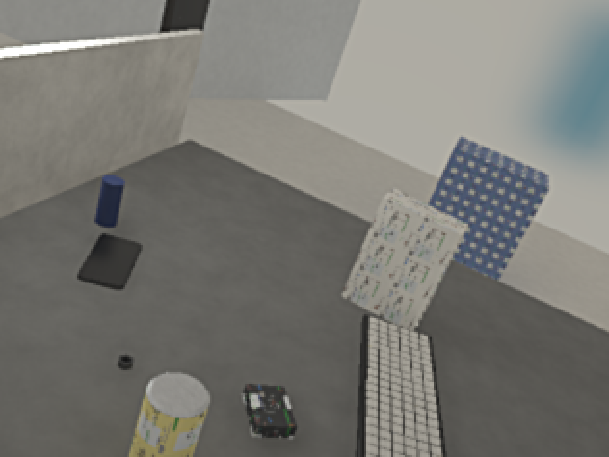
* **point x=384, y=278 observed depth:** 1.148m
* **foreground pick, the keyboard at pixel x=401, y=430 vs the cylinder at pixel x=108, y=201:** the keyboard
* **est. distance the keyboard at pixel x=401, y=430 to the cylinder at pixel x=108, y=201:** 0.620m
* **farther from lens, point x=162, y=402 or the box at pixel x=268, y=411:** the box at pixel x=268, y=411
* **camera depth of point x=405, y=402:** 0.944m
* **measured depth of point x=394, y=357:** 1.038m
